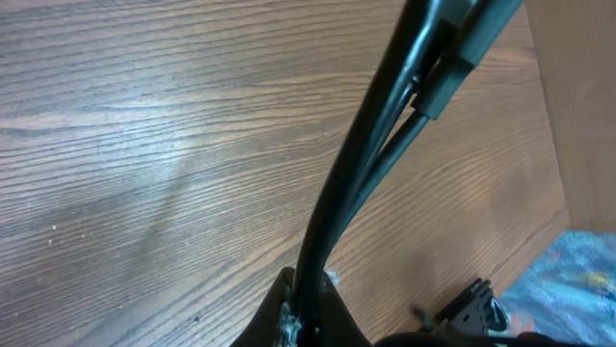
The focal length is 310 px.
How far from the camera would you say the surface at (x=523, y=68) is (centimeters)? 65.6
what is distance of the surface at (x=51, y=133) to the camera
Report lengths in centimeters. 23.5
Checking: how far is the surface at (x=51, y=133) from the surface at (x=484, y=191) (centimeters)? 59.4
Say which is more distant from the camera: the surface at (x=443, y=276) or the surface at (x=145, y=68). surface at (x=443, y=276)
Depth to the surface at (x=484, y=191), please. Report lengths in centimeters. 54.5
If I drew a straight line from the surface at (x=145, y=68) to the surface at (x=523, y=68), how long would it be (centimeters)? 72.2
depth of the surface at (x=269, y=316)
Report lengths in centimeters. 6.5
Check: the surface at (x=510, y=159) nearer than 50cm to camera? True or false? false
